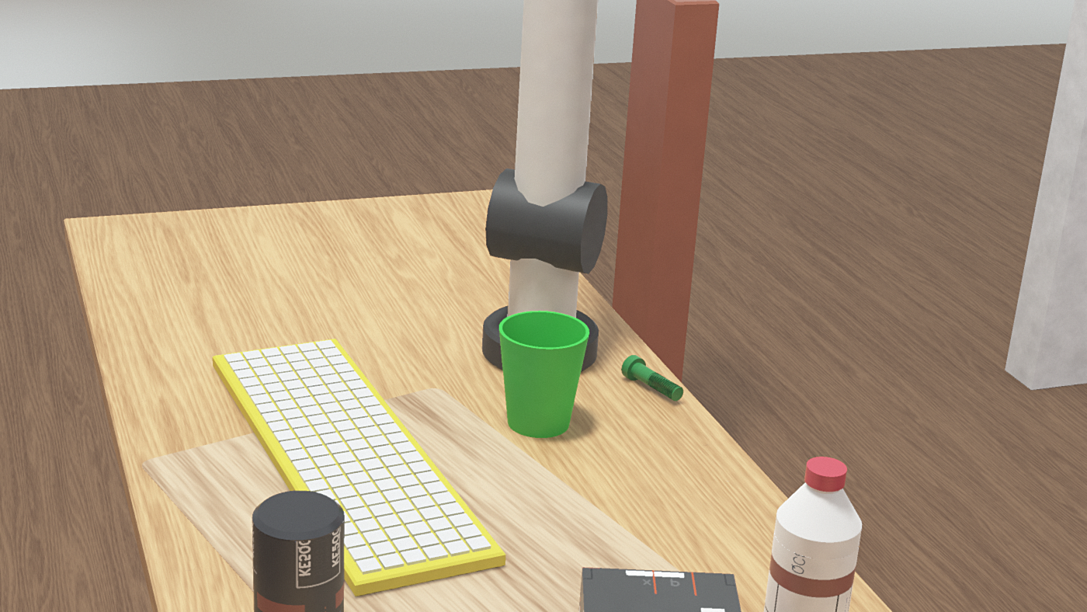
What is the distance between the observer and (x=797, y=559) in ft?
4.05

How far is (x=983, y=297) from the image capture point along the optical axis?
4.29 m

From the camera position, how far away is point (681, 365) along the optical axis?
291.3 cm

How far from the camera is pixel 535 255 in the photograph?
1.64 metres

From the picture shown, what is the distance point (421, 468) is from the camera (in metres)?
1.46

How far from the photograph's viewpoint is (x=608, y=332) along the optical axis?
1791mm

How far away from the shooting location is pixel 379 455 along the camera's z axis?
148.1 centimetres

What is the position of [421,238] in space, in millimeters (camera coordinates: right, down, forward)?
(-149, -83, 2011)

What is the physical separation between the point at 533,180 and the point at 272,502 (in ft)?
1.75

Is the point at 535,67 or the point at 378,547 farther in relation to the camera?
the point at 535,67

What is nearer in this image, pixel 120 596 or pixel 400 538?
pixel 400 538

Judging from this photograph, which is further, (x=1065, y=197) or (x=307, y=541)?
(x=1065, y=197)

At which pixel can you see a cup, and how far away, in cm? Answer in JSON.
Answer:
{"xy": [541, 370], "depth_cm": 152.4}

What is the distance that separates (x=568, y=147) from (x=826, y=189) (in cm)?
350.3

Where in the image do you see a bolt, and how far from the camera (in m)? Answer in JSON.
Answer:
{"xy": [650, 377], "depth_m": 1.657}

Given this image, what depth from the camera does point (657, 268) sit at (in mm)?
2815

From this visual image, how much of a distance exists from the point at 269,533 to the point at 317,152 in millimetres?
3966

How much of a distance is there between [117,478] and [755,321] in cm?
162.6

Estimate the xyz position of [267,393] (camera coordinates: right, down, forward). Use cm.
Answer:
(-26.5, 8.4, 158.5)
